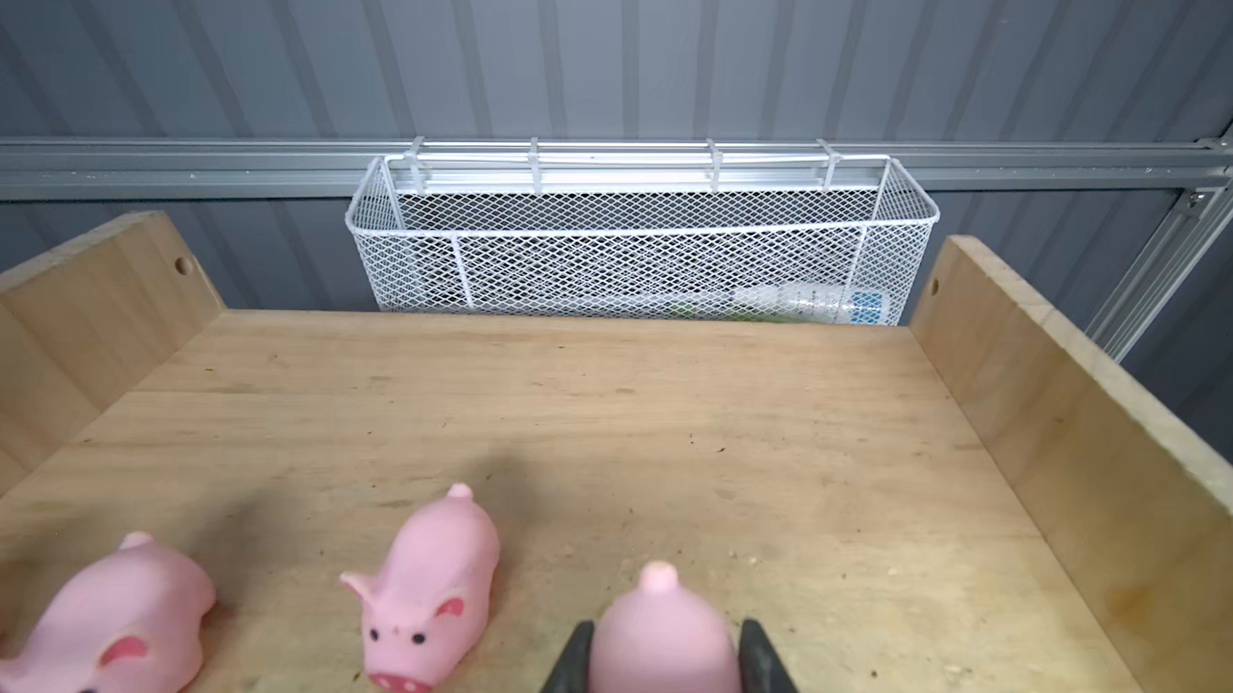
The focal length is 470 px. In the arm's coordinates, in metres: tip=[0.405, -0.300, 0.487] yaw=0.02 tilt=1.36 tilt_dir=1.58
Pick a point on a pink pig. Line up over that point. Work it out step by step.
Pink pig: pixel (663, 691)
Where the gripper would land: (662, 651)
Gap right in the image ≈ -0.001 m
Gap up in the image ≈ -0.012 m
Image right, in the arm's axes = (cos(yaw), sin(yaw)) = (cos(0.02), sin(0.02)) = (1.000, 0.020)
Image up, in the arm's axes = (-sin(yaw), cos(yaw)) = (-0.020, 1.000)
Move = gap right * image right + gap up * image up = -0.001 * (1.000, 0.020) + (-0.012) * (-0.020, 1.000) = (-0.001, -0.012) m
Goal = tip + move = (0.405, -0.300) + (-0.001, -0.012) = (0.404, -0.312) m
Length of the move = sqrt((-0.001)^2 + (-0.012)^2) = 0.012 m
Already lined up (within 0.02 m)? 0.012 < 0.02, so yes
